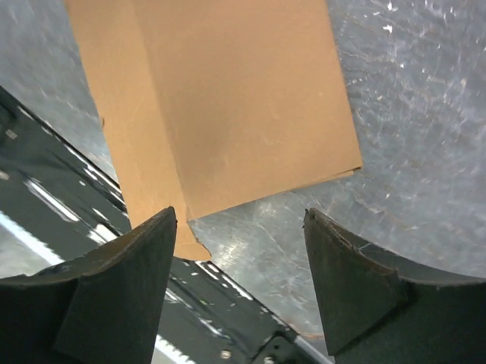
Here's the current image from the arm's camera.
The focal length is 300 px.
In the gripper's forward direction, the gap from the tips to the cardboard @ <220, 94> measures 0.117 m.
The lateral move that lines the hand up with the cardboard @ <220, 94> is 0.015 m to the left.
